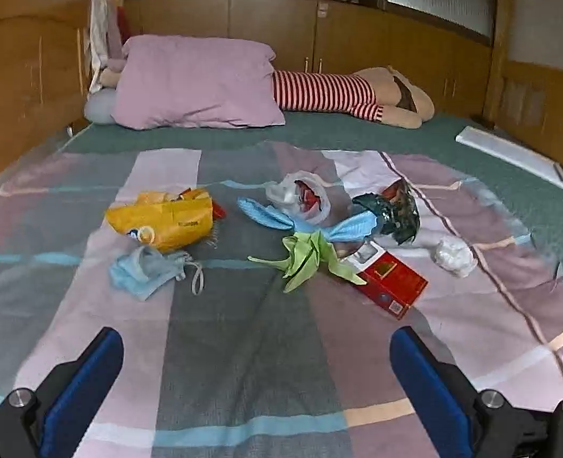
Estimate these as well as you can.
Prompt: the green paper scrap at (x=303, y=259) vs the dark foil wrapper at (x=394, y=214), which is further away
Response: dark foil wrapper

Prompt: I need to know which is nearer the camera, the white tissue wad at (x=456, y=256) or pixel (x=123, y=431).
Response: pixel (x=123, y=431)

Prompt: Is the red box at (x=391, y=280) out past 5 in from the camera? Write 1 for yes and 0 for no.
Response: 1

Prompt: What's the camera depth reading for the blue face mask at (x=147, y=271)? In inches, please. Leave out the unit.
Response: 11.8

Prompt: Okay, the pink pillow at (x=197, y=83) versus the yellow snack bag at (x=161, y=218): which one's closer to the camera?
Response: yellow snack bag

